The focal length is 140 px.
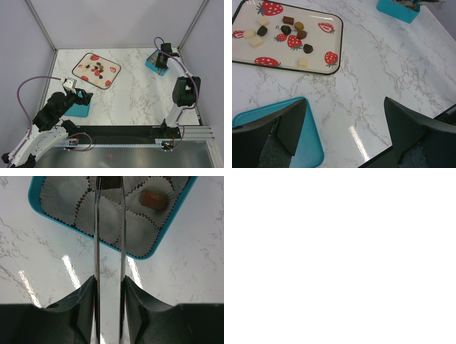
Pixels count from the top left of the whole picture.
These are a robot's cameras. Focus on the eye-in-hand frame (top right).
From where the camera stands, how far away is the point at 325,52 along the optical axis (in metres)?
0.469

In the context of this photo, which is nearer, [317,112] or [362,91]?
[317,112]

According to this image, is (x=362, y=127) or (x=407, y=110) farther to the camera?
(x=362, y=127)

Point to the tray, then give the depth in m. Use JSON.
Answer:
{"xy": [317, 44], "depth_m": 0.474}

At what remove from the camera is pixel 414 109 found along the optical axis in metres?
0.460

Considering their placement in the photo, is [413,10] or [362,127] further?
[413,10]

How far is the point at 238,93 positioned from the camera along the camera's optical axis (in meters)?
0.361

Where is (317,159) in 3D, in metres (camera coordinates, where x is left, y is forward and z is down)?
(0.070, 0.341, 0.187)

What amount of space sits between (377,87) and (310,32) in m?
0.306

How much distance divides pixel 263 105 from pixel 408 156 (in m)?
0.378

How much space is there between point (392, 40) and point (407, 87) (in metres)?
0.211

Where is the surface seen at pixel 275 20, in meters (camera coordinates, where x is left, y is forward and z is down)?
(0.246, 0.474, -0.224)

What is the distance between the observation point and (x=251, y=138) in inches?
2.53

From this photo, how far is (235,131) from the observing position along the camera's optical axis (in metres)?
0.064

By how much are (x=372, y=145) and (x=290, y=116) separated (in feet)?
1.103

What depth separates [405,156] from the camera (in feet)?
0.312

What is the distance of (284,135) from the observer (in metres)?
0.097

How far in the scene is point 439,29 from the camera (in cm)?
67.0
